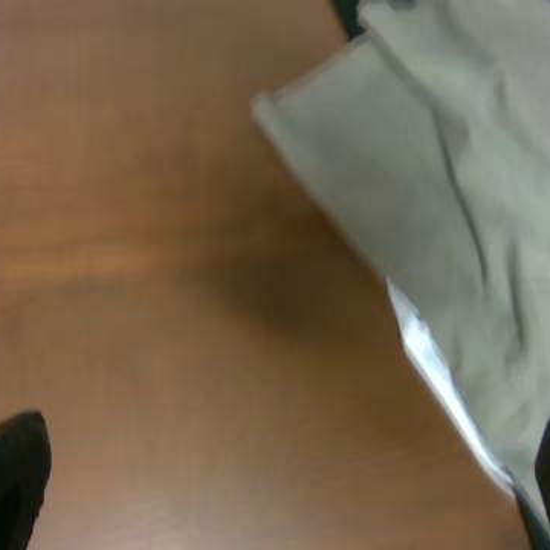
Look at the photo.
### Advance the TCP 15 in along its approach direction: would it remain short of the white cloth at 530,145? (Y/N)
N.

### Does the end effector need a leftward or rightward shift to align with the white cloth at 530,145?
Right.

